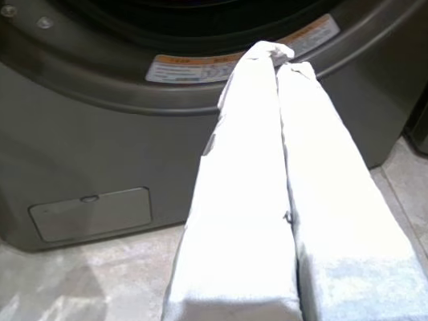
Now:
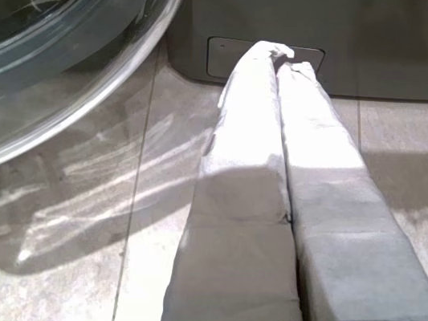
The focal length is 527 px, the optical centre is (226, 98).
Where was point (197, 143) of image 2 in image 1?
[50, 317]
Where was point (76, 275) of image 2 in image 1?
out of view
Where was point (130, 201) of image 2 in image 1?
out of view
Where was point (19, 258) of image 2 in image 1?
out of view
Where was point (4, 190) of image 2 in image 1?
out of view
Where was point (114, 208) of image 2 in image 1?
out of view
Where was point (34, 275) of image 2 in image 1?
out of view
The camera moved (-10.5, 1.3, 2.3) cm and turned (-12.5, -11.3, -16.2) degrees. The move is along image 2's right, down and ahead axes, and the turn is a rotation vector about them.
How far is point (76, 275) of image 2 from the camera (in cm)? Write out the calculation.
Match in image 1: out of view, so can't triangulate
Estimated depth: about 69.7 cm
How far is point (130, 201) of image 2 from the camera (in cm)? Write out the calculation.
Match in image 1: out of view, so can't triangulate
Estimated depth: about 74.8 cm
